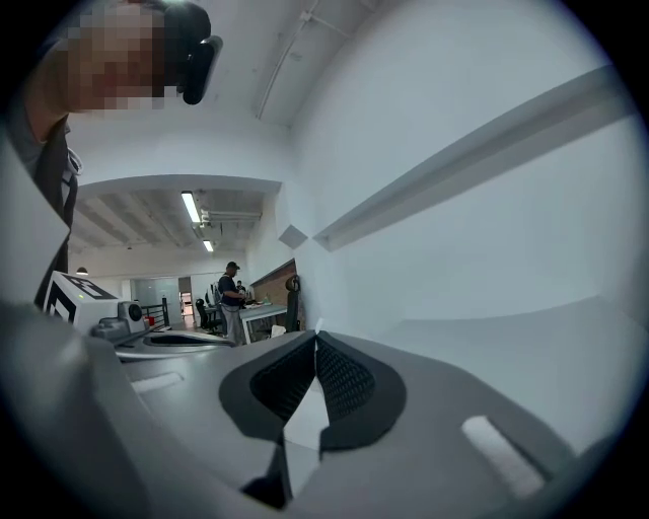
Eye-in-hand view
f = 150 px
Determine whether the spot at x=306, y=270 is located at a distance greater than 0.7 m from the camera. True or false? True.
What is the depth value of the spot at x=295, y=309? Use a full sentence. In this image, the depth of the spot at x=295, y=309 is roughly 1.42 m.
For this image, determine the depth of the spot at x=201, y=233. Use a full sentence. The camera depth at the spot at x=201, y=233 is 3.34 m.
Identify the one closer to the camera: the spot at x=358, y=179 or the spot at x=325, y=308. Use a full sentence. The nearer to the camera, of the spot at x=358, y=179 and the spot at x=325, y=308, is the spot at x=358, y=179.
